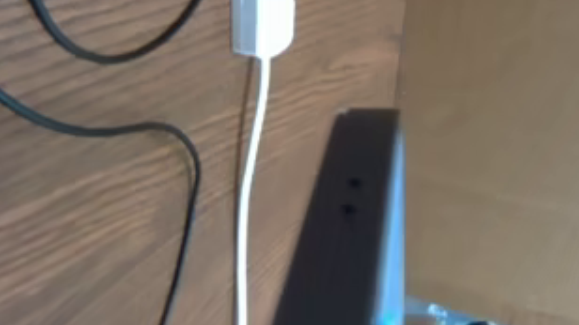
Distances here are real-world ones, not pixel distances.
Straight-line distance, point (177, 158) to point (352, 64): 13.0 inches.
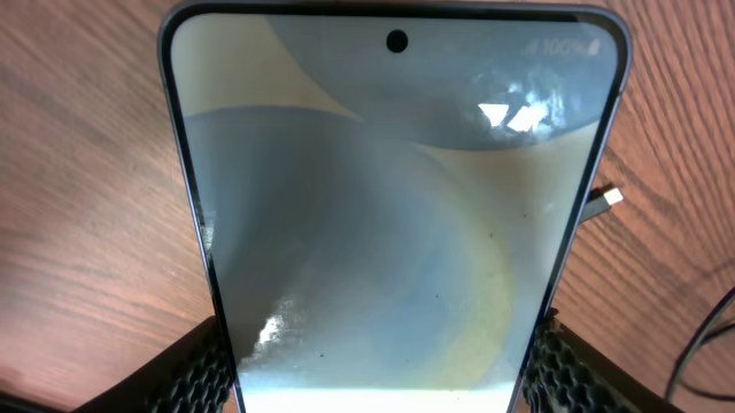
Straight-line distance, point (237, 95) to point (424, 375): 3.0 inches.
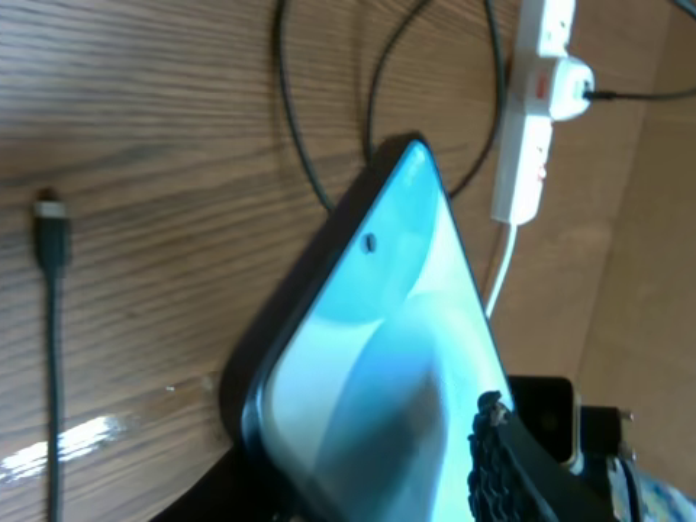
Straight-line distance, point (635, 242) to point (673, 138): 6.8 inches.
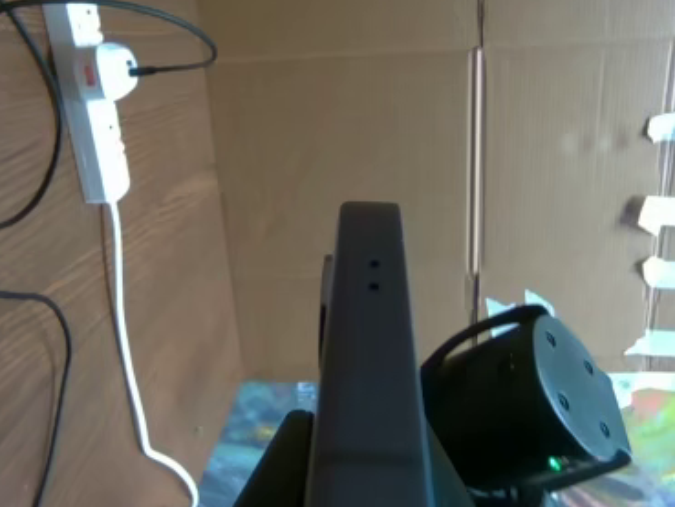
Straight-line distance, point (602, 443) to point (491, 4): 31.9 inches.
